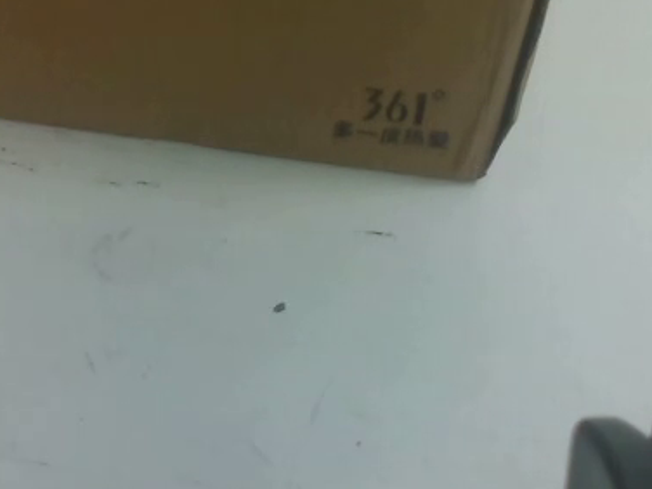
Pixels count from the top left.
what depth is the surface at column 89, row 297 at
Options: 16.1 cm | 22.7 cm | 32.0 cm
32.0 cm

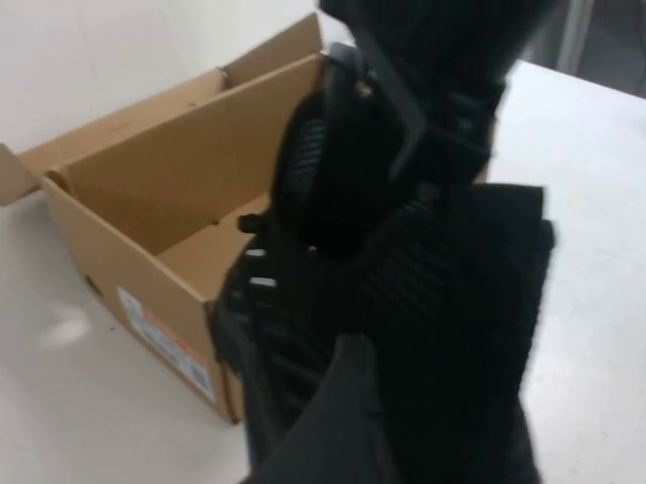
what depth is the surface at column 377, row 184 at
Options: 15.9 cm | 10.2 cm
15.9 cm

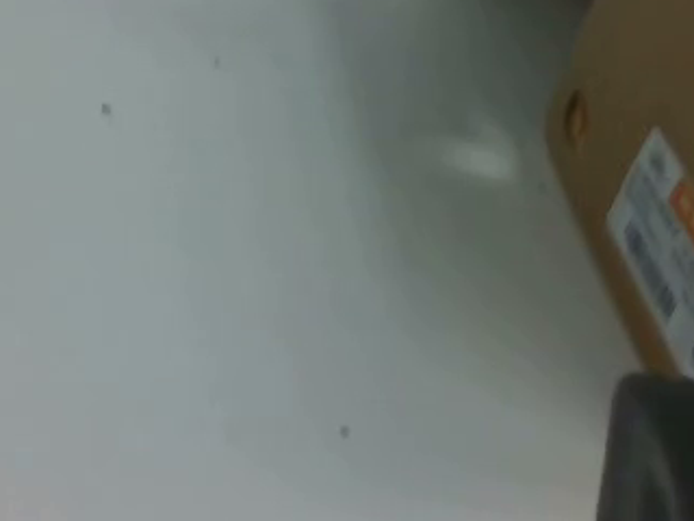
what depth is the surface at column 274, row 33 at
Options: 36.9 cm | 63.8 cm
63.8 cm

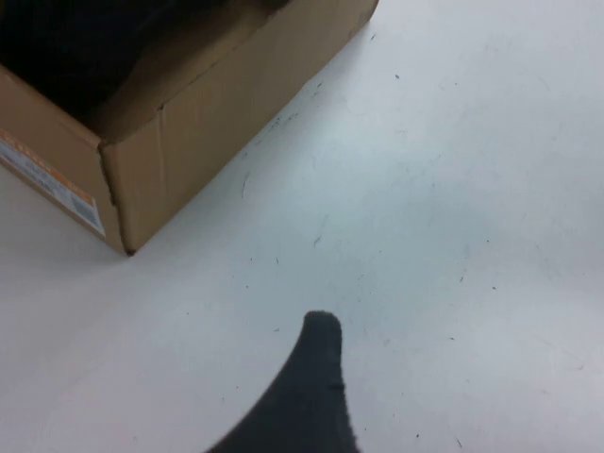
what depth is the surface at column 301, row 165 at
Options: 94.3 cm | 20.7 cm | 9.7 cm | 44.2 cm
44.2 cm

